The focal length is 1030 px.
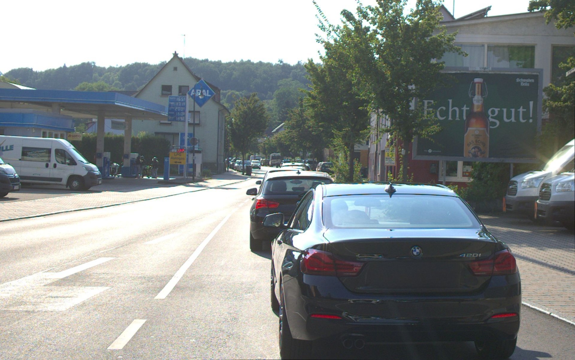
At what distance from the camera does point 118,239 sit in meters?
20.9

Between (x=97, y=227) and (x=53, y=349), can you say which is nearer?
(x=53, y=349)

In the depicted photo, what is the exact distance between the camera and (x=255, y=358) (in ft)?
26.8

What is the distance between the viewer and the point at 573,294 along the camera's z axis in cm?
1207

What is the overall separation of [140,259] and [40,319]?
6.43m

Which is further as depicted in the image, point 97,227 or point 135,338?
point 97,227

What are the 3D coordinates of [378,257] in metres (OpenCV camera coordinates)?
(0.63, 0.54, 6.88)

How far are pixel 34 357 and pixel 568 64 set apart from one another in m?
26.5

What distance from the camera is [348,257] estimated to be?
688cm

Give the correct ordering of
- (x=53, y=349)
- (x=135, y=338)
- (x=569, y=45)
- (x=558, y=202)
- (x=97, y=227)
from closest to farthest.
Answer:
(x=53, y=349), (x=135, y=338), (x=558, y=202), (x=97, y=227), (x=569, y=45)

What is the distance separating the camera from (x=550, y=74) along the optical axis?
1210 inches

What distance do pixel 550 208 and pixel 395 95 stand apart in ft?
23.8

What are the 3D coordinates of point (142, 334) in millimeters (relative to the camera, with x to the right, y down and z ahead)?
(-1319, 1438, 9444)

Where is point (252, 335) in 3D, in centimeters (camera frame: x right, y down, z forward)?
(-30, 143, 931)

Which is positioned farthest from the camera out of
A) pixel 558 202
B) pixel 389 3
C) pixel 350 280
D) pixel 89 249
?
pixel 389 3

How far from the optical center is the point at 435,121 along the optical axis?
2830 cm

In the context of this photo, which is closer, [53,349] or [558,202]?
[53,349]

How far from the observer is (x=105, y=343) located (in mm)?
8872

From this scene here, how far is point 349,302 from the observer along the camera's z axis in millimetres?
6835

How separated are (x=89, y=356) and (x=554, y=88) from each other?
26.4 meters

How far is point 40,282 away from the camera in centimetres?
1351

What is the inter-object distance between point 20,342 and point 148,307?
241cm

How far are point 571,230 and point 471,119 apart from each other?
338 inches
